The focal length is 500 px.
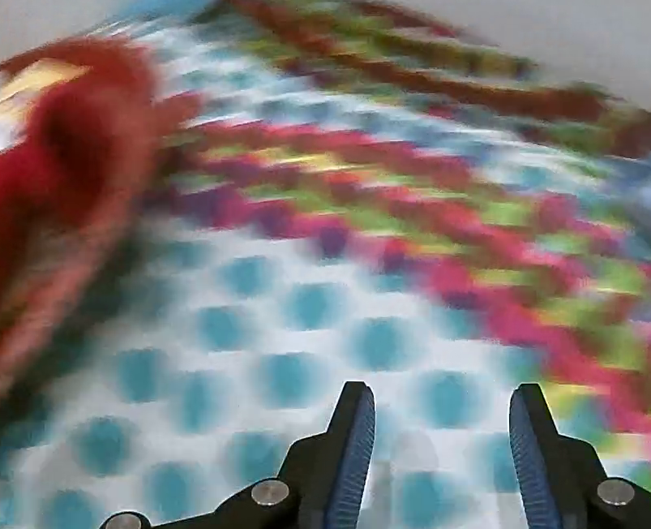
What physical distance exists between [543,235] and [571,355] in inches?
2.65

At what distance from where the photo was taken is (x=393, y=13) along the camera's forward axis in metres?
0.331

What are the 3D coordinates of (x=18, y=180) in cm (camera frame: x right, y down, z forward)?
(-16.7, -4.3, 22.8)

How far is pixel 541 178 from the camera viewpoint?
25.1cm

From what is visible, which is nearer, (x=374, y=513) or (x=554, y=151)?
(x=374, y=513)

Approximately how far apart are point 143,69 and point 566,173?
0.815ft

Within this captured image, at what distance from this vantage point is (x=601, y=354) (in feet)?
0.584

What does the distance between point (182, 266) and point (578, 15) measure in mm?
280

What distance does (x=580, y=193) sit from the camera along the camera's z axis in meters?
0.239

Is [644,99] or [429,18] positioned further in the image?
[429,18]

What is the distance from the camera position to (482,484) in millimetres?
152

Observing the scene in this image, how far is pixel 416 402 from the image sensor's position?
0.176 m

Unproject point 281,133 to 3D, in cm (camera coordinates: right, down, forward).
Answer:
(-2.8, -7.8, 29.6)

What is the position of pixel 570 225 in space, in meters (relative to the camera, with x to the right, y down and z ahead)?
(0.120, -0.020, 0.225)

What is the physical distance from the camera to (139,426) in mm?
179

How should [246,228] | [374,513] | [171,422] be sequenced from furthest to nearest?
[246,228]
[171,422]
[374,513]

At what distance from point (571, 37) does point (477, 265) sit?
0.188 m

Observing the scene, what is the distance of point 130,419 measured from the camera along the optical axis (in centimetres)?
18.0

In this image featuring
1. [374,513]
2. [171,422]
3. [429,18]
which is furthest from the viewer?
[429,18]

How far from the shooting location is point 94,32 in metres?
0.412

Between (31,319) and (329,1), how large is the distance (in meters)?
0.302

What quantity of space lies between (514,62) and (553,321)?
0.207 metres

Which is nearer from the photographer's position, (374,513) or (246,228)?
(374,513)
